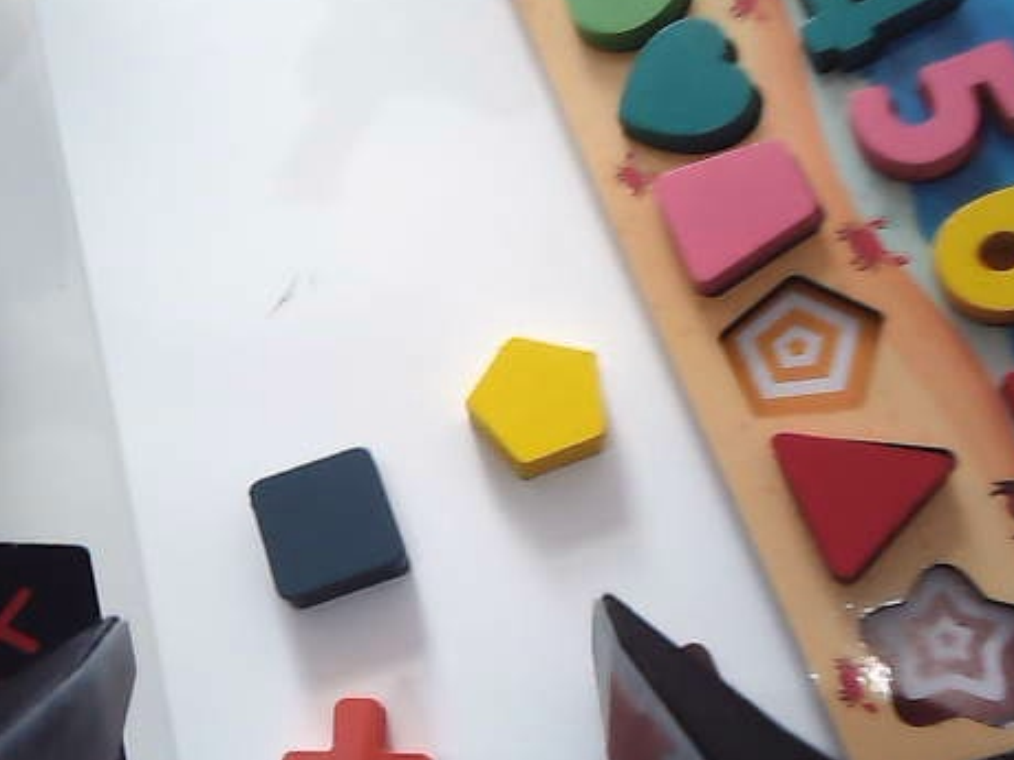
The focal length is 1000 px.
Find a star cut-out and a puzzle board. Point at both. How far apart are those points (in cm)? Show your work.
Star cut-out: at (957, 648), depth ~ 21.5 cm
Puzzle board: at (931, 362), depth ~ 22.9 cm
Offset across the image ~ 6.3 cm
Depth offset = 22.9 - 21.5 = 1.4 cm
Total distance = sqrt(offset across the image**2 + depth offset**2) = sqrt(6.3**2 + 1.4**2) = 6.5 cm
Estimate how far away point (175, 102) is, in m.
0.310
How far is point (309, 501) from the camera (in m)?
0.249
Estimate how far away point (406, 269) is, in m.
0.278
